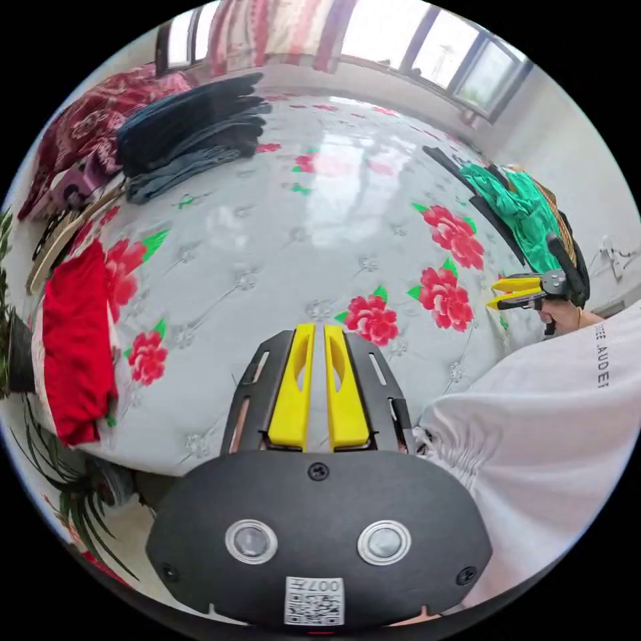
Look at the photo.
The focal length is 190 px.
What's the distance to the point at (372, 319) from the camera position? About 0.257 metres from the camera.
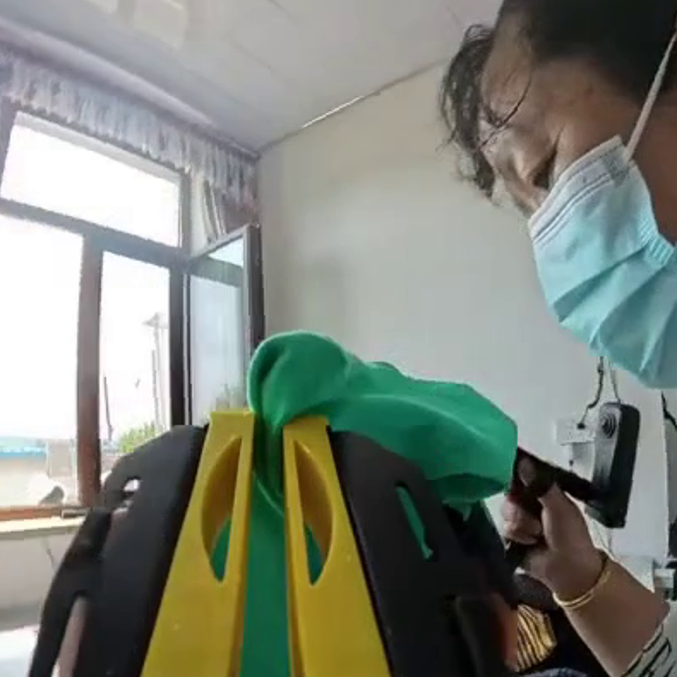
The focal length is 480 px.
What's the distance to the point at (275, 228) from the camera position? About 3.105 metres from the camera.
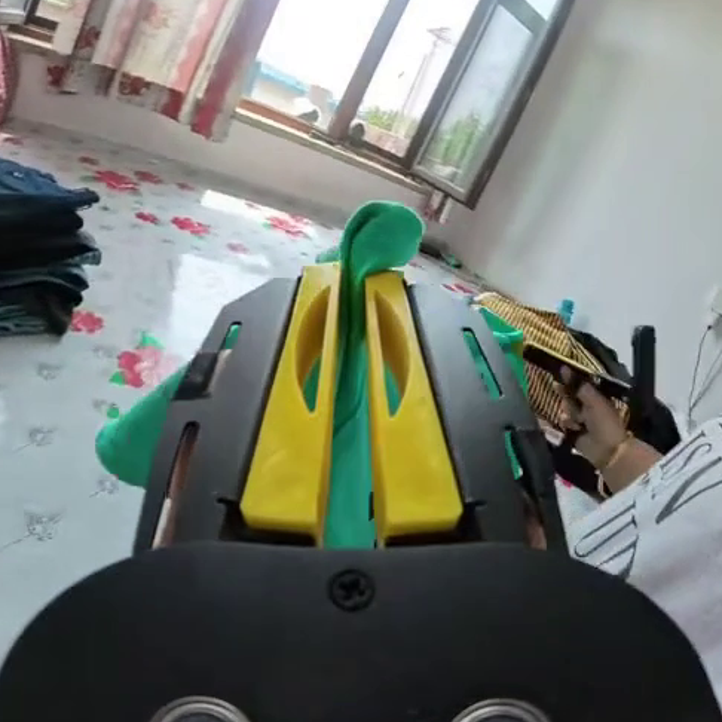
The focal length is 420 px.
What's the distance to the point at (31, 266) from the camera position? About 0.576 metres from the camera.
